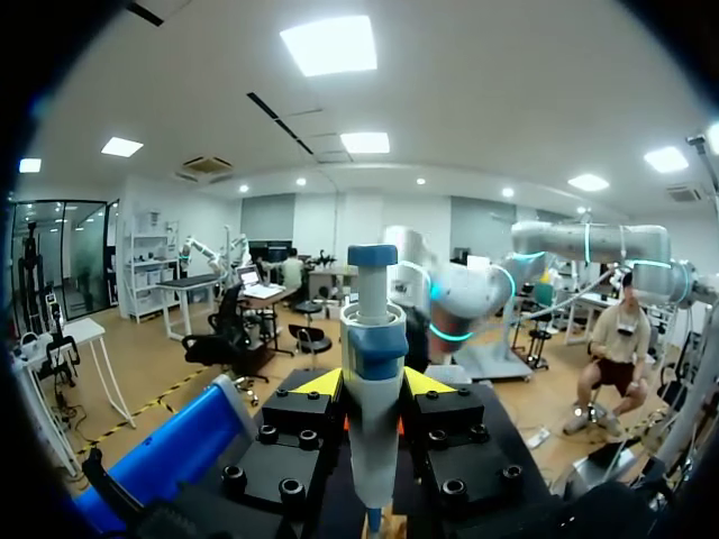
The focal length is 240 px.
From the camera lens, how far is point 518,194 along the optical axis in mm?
4086

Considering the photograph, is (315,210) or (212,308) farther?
(315,210)

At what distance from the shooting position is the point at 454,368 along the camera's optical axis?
5.802 ft

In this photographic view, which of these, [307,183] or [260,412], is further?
[307,183]

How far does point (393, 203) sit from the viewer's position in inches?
202.89

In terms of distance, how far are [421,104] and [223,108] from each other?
198.7cm

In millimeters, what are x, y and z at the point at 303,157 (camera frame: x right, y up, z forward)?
(-1072, 1967, 3339)

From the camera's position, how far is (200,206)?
13.655ft

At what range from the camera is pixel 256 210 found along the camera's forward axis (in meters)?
5.34

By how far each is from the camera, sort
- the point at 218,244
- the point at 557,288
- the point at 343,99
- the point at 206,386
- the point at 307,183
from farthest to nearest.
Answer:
the point at 218,244
the point at 307,183
the point at 557,288
the point at 343,99
the point at 206,386

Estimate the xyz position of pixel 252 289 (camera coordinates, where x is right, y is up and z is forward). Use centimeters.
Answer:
(-114.9, -8.0, 210.8)

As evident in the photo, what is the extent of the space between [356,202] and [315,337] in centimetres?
399.6

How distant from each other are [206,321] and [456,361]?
3.64m

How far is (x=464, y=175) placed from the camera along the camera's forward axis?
357.0cm

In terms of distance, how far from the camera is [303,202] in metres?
5.24

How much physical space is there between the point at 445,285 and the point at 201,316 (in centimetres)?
433.1

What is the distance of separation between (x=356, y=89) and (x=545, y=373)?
345.4 centimetres

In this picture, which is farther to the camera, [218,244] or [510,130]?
[218,244]

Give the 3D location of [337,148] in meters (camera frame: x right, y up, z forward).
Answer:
(-0.485, 1.912, 3.051)

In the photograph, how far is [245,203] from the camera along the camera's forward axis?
5348mm

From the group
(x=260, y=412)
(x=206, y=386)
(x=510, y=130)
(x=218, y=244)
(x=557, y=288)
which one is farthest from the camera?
(x=218, y=244)

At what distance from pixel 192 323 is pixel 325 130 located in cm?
338.8

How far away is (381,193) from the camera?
507.6 cm
